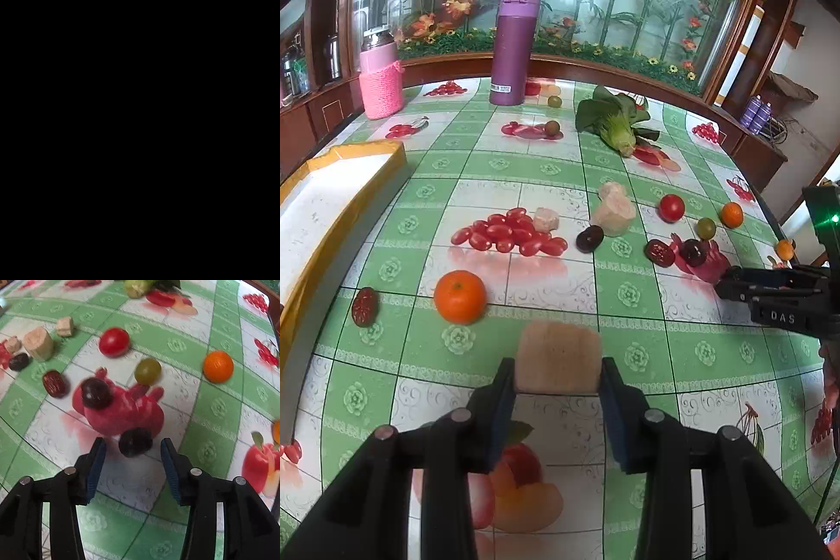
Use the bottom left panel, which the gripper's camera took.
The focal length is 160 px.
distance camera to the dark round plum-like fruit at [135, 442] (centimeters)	11.0
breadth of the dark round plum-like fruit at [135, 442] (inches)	1.0
